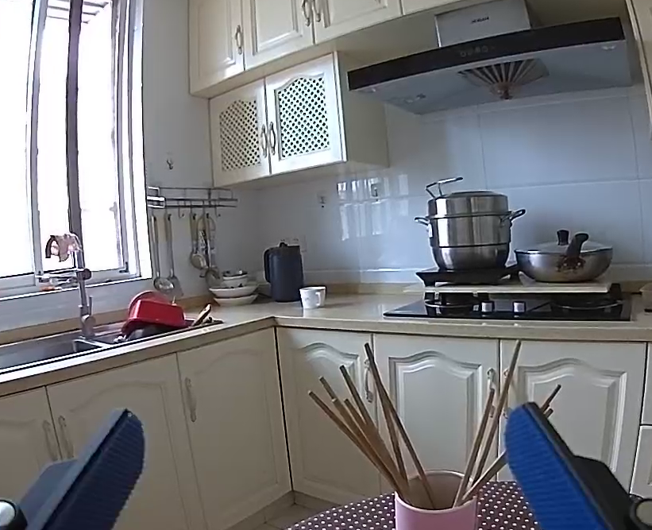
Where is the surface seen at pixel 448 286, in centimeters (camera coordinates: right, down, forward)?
(39.4, 6.8, 154.5)

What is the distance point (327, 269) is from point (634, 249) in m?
1.37

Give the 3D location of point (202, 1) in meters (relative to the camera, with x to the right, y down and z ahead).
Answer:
(-0.617, -1.333, 2.165)

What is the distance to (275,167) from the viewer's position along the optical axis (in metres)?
2.11

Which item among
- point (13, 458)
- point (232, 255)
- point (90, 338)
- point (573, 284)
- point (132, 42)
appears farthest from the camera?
point (232, 255)

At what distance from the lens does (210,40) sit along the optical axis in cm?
214.0

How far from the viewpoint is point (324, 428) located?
5.826 feet

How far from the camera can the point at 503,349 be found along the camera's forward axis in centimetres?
131.2

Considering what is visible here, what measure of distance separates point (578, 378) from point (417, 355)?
1.683 ft

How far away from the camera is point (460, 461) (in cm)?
142.5

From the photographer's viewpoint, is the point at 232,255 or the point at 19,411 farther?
the point at 232,255

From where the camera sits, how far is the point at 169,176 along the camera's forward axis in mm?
2196

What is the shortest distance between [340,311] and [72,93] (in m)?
1.50

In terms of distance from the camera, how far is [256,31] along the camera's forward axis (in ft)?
6.42

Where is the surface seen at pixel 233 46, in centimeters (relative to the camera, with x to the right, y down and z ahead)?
(-42.1, -99.9, 205.2)

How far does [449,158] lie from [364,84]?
51.0 cm

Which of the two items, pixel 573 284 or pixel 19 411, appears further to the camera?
pixel 573 284

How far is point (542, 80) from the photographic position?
4.929 feet

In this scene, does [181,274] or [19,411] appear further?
[181,274]

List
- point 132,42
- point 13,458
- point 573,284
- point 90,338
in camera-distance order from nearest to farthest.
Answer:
1. point 13,458
2. point 573,284
3. point 90,338
4. point 132,42

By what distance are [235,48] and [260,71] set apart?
6.79 inches

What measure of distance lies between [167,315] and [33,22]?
1428mm

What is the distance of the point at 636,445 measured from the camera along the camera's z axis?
3.551 feet
